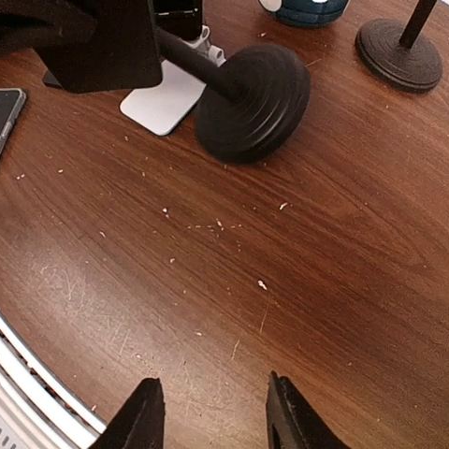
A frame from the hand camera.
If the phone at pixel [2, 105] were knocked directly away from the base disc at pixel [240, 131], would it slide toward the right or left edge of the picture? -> left
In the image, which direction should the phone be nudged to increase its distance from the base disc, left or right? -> left
